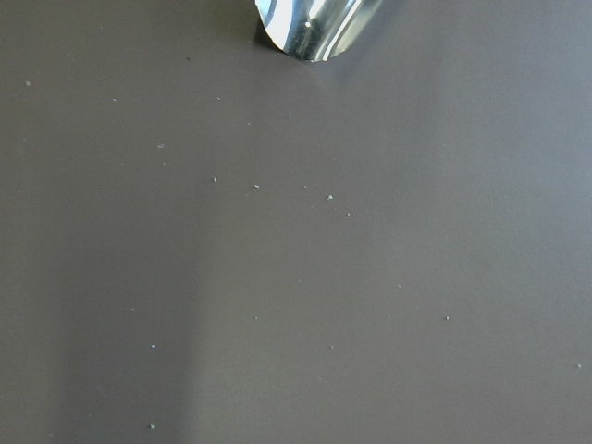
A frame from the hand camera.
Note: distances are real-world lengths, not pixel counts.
The distance of point column 268, row 277 from point column 303, row 105 is about 12.3 cm.
The camera sees point column 268, row 277 at a depth of 30.2 cm.
Point column 462, row 58 has a depth from the camera of 30.6 cm.
